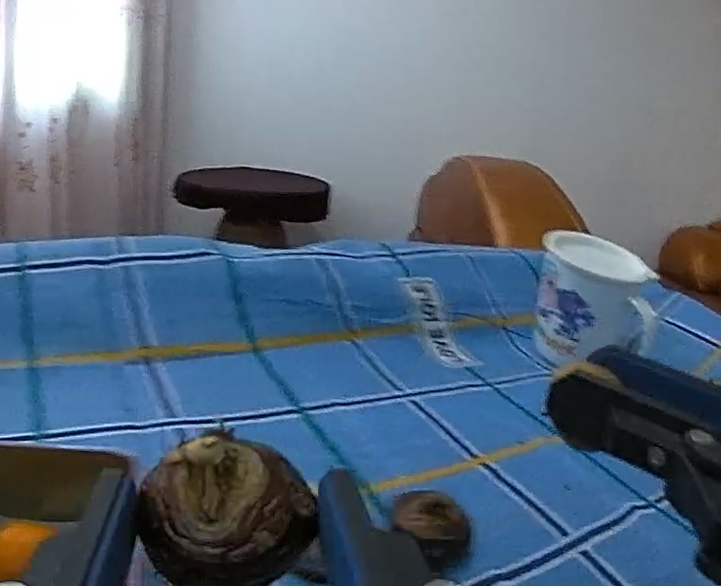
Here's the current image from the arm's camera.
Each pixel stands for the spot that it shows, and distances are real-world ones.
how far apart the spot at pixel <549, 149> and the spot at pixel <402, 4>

~91 cm

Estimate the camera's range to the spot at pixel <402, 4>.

~235 cm

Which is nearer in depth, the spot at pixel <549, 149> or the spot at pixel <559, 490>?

the spot at pixel <559, 490>

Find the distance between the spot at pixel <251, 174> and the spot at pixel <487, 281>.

~193 cm

